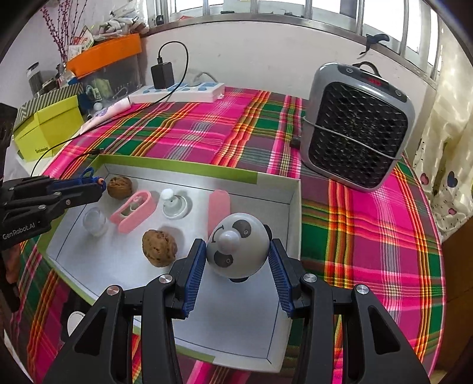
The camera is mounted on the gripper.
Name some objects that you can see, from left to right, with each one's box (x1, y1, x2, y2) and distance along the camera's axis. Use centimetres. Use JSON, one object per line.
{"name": "white shallow box", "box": [38, 155, 301, 372], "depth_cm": 10.8}
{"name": "white tube", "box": [78, 97, 131, 134], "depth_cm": 33.8}
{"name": "clear plastic storage box", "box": [80, 55, 142, 114], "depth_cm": 37.6}
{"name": "clear plastic cup", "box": [83, 208, 107, 237], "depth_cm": 14.1}
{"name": "white shallow box", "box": [129, 82, 225, 104], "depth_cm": 32.3}
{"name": "black power adapter", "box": [151, 56, 175, 90], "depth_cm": 33.1}
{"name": "gray space heater", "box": [300, 63, 415, 192], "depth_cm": 13.5}

